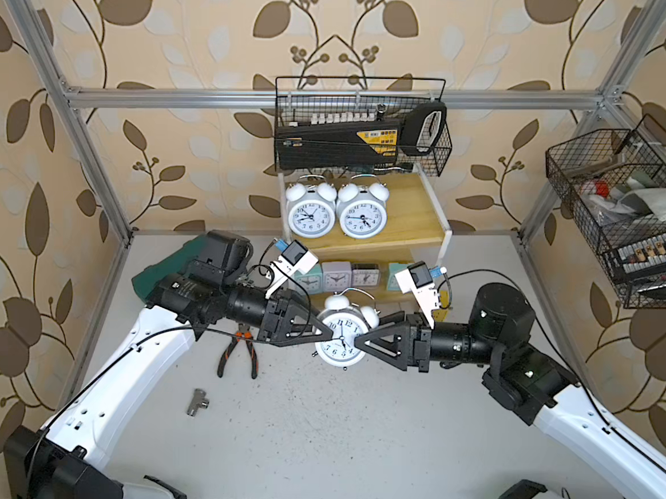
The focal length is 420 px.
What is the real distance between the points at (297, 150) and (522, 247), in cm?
78.2
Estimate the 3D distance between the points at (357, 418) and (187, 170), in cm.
74.1
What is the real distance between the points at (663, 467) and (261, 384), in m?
0.685
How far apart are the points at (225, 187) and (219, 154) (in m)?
0.100
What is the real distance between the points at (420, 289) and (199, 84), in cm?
67.5
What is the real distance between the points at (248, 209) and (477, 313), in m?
0.794
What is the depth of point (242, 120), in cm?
99.1
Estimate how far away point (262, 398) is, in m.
0.917
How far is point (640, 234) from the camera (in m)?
0.721
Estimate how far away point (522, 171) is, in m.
1.097
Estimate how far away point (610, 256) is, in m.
0.744
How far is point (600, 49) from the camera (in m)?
0.865
